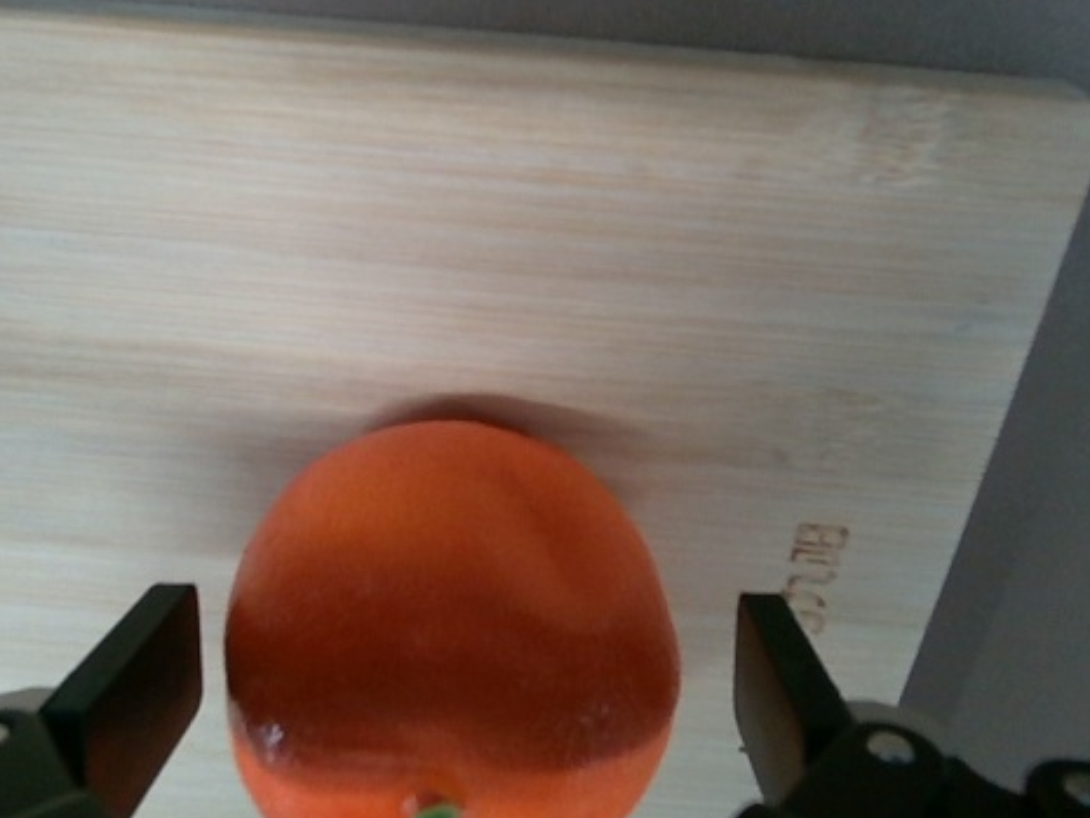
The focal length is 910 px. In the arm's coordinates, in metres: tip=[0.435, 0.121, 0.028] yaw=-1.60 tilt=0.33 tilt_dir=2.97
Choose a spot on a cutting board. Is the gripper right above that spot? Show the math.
Cutting board: pixel (104, 269)
Spot straight below the gripper: (479, 563)
Gap right in the image ≈ -0.062 m
Gap up in the image ≈ 0.065 m
Image right, in the arm's axes = (cos(yaw), sin(yaw)) = (cos(-1.60), sin(-1.60)) = (-0.029, -1.000)
Image up, in the arm's axes = (-sin(yaw), cos(yaw)) = (1.000, -0.029)
Move = gap right × image right + gap up × image up = -0.062 × (-0.029, -1.000) + 0.065 × (1.000, -0.029) = (0.067, 0.060) m
Target = tip + move = (0.435, 0.121) + (0.067, 0.060) = (0.502, 0.181) m
Length of the move = √(0.067² + 0.060²) = 0.090 m
Lined up (within 0.02 m)? 0.090 ≥ 0.02, so no
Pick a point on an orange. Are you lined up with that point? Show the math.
Orange: pixel (454, 664)
Spot straight below the gripper: (479, 563)
Gap right in the image ≈ 0.002 m
Gap up in the image ≈ 0.026 m (measured in the arm's xy plane; from this camera angle, the point appears below the landing spot)
Image right, in the arm's axes = (cos(yaw), sin(yaw)) = (cos(-1.60), sin(-1.60)) = (-0.029, -1.000)
Image up, in the arm's axes = (-sin(yaw), cos(yaw)) = (1.000, -0.029)
Move = gap right × image right + gap up × image up = 0.002 × (-0.029, -1.000) + 0.026 × (1.000, -0.029) = (0.026, -0.003) m
Target = tip + move = (0.435, 0.121) + (0.026, -0.003) = (0.461, 0.118) m
Length of the move = √(0.026² + (-0.003)²) = 0.026 m
Lined up (within 0.02 m)? 0.026 ≥ 0.02, so no
